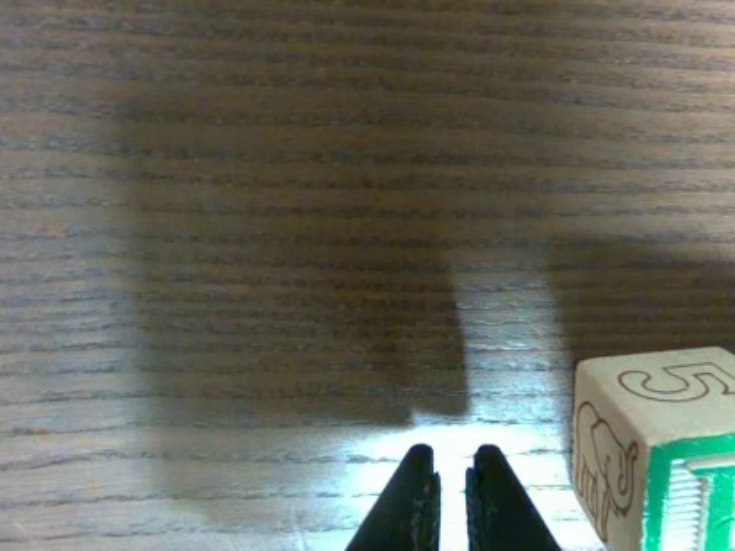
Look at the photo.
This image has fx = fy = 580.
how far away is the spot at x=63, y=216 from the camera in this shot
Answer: 9.8 cm
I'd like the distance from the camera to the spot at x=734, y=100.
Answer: 9.3 cm
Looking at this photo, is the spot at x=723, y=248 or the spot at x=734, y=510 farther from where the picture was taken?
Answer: the spot at x=723, y=248
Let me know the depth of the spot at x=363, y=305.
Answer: 10.1 cm
